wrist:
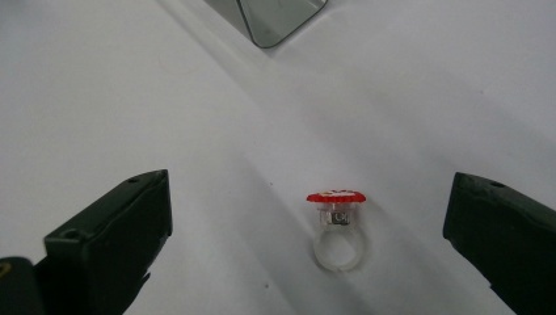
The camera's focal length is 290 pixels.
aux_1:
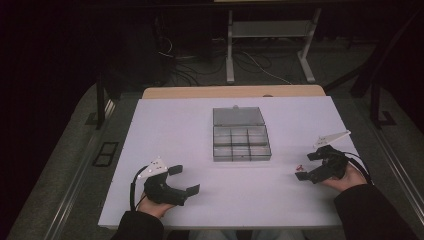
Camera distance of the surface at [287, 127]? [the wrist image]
14.7 centimeters.

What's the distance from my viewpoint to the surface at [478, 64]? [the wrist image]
14.1 centimeters.

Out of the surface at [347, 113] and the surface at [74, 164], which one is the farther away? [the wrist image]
The surface at [74, 164].

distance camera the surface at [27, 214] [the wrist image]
15.9 centimeters.

